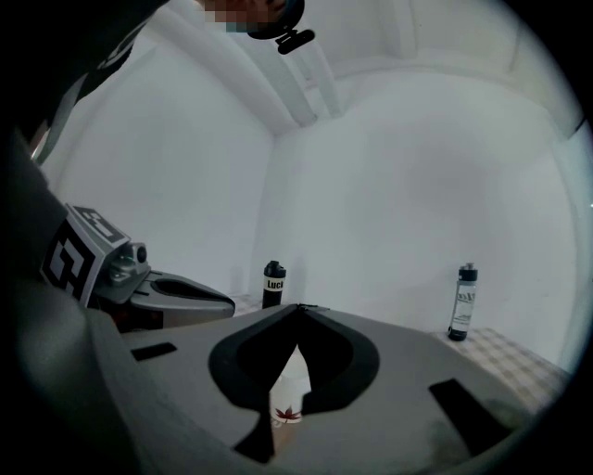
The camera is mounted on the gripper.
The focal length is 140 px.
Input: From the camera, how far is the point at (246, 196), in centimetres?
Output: roughly 77.7 cm
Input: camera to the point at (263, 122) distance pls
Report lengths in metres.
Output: roughly 0.843 m
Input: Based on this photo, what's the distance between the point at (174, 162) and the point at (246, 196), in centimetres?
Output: roughly 41.5 cm
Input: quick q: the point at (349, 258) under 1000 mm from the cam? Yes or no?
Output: yes
